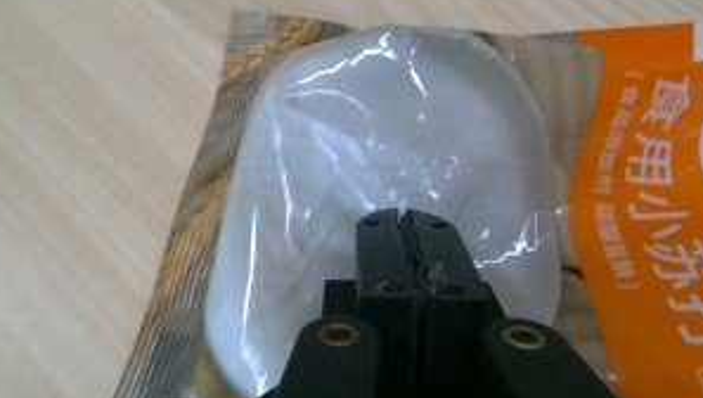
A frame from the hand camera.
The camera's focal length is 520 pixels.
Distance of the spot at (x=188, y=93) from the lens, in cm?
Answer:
15.2
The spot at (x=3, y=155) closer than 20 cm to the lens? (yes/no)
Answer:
yes
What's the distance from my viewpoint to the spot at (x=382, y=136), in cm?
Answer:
12.9
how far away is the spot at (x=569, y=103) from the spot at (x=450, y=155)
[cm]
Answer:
5.3
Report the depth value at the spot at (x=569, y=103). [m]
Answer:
0.156
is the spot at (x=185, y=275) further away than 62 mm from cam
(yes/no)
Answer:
yes
